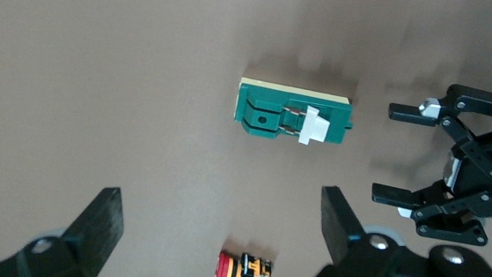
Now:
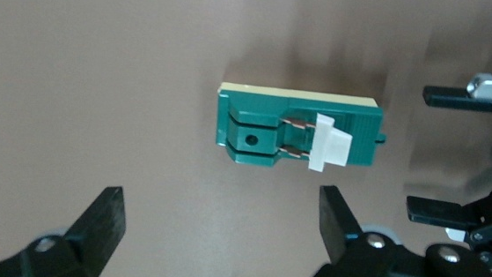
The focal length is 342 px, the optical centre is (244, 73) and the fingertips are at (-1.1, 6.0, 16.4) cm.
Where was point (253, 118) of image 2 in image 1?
[265, 105]
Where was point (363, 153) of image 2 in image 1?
[336, 134]
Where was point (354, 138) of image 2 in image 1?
[331, 124]
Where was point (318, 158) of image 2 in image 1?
[305, 135]
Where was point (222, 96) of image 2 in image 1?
[242, 87]
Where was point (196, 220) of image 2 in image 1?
[210, 175]
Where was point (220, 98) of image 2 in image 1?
[241, 88]
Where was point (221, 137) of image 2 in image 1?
[238, 115]
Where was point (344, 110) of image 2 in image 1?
[326, 105]
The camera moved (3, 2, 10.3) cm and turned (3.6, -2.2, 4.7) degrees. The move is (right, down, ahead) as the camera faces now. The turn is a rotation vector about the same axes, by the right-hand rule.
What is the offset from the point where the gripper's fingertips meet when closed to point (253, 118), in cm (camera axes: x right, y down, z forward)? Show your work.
Same point in image 1: (265, 105)
Lens distortion: small
With the camera's turn undone = (265, 105) rotated by (-3.6, 2.2, -4.7) degrees = (282, 125)
Disparity in x = 282 - 253 = 29 px
Pixels from centre = 282 - 244 = 38 px
Depth = (focal length * move right - pixels from centre * move ahead) / disparity = (342 * 3 - 38 * 10.3) / 29 = (1026 - 391.4) / 29 = 634.6 / 29 = 21.9 cm
Right of the camera = (x - centre x) * depth / focal length = (253 - 244) * 21.9 / 342 = 0.6 cm
Down from the camera = (y - centre y) * depth / focal length = (118 - 73) * 21.9 / 342 = 2.9 cm
From the fingertips = (right, down, depth) - fingertips = (0.6, 2.9, 21.9) - (-1.1, 6.0, 16.4) = (1.7, -3.1, 5.5) cm
Between the fingers? no
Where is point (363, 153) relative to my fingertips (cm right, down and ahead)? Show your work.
Same point in image 1: (336, 134)
Lens distortion: small
With the camera's turn undone = (336, 134) rotated by (-3.6, 2.2, -4.7) degrees = (357, 149)
Disparity in x = 357 - 363 = -6 px, too small to triangulate
Estimated depth: about 24.3 cm
Right of the camera = (x - centre x) * depth / focal length = (363 - 244) * 24.3 / 342 = 8.5 cm
Down from the camera = (y - centre y) * depth / focal length = (153 - 73) * 24.3 / 342 = 5.7 cm
From the fingertips = (right, down, depth) - fingertips = (8.5, 5.7, 24.3) - (-1.1, 6.0, 16.4) = (9.6, -0.3, 7.9) cm
Between the fingers? no
